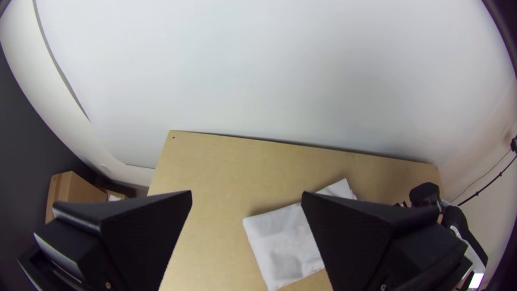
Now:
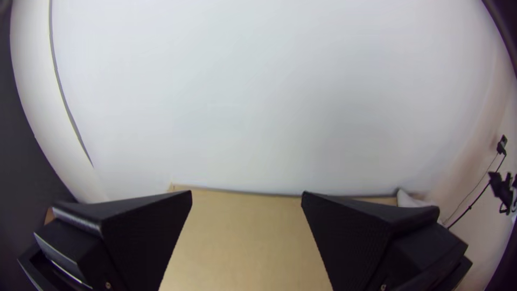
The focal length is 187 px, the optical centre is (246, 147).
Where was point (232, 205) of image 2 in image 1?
[237, 153]
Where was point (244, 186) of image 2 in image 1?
[251, 131]
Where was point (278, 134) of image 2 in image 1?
[292, 70]
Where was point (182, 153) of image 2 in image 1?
[180, 95]
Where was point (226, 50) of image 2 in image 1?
out of view
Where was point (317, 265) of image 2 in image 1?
hidden
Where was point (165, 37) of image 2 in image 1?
out of view
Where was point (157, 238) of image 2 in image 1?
on the gripper
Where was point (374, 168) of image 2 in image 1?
[395, 125]
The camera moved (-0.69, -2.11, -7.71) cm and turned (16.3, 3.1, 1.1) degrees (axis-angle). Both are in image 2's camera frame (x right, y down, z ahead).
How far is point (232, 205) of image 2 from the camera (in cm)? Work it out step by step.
Match in image 1: (237, 153)
Lens distortion: small
Without the rotation = (237, 153) rotated by (-16.3, -3.1, -1.1) degrees = (227, 209)
Shift in x = 227 − 232 = -5 px, too small to triangulate
Depth by eye ≈ 58.9 cm
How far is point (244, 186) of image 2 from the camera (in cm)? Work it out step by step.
Match in image 1: (251, 131)
Lens distortion: small
Without the rotation = (251, 131) rotated by (-16.3, -3.1, -1.1) degrees = (241, 185)
Shift in x = 241 − 244 = -3 px, too small to triangulate
Depth by eye ≈ 62.1 cm
